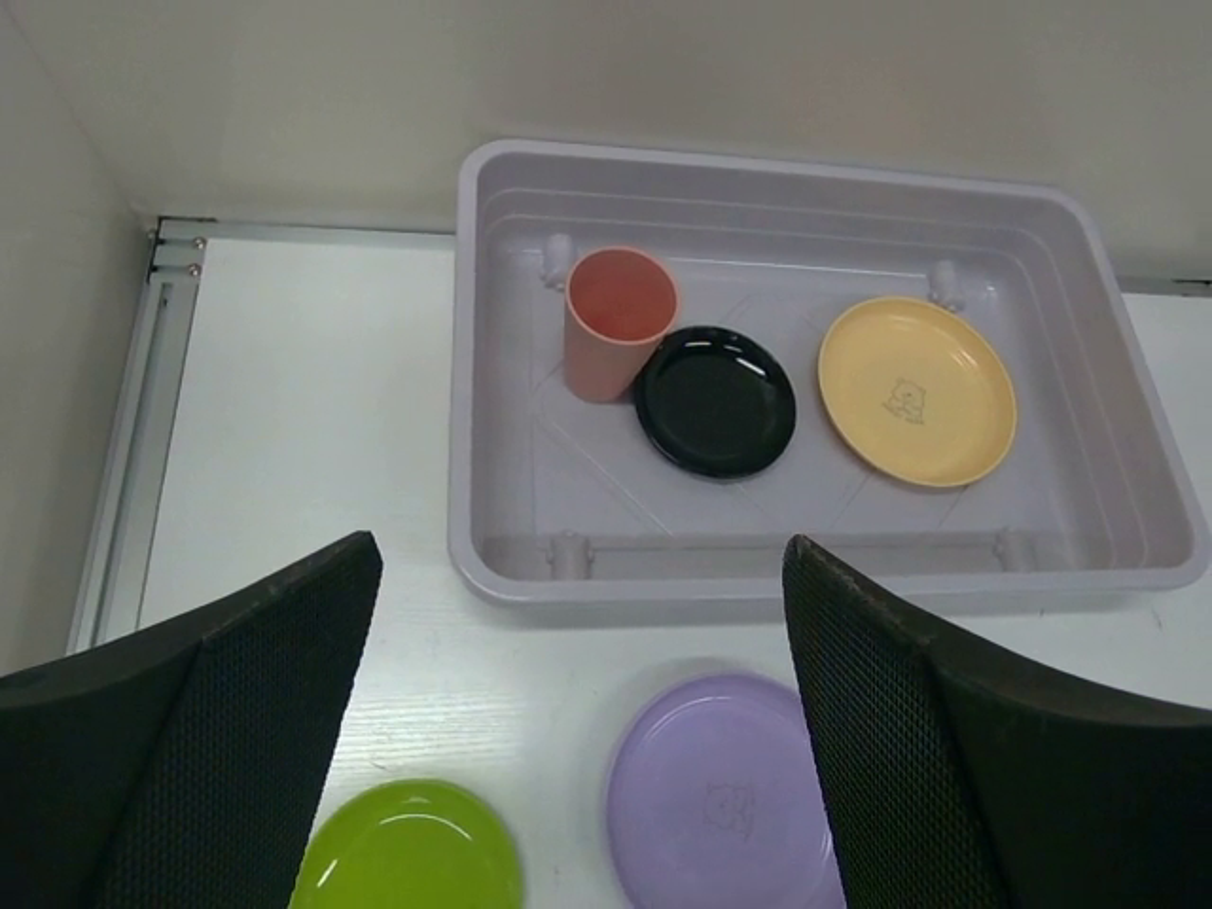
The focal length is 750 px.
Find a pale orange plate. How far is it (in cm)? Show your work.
Location: (915, 389)
Opposite edges: (842, 317), (993, 468)
Apparent size = √((993 − 842)² + (468 − 317)²) = 214 px
Physical size ≈ 20.0 cm
Depth = focal length × physical size ÷ apparent size = 750 × 20.0 ÷ 214 = 70.1 cm
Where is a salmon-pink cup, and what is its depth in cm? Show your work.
Location: (620, 294)
Opposite edges: (622, 249), (622, 392)
Apparent size = 392 − 249 = 143 px
Physical size ≈ 12.0 cm
Depth = focal length × physical size ÷ apparent size = 750 × 12.0 ÷ 143 = 62.9 cm
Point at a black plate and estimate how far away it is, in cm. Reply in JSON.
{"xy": [712, 396], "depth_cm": 67.6}
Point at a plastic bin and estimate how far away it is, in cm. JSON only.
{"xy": [570, 512], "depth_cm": 62.3}
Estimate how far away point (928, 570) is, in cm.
65.8
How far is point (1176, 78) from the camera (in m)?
0.610
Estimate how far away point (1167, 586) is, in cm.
57.0
